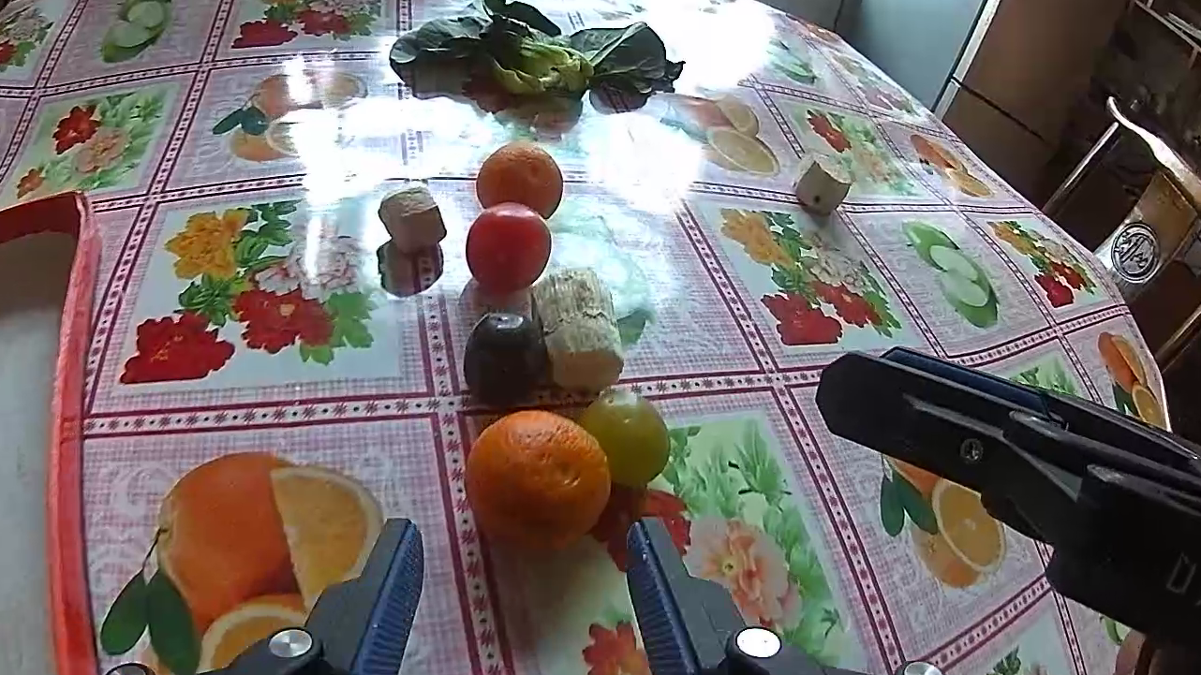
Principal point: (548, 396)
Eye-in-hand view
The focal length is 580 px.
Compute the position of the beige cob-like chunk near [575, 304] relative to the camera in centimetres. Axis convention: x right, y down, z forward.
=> (1.6, -2.5, 17.6)
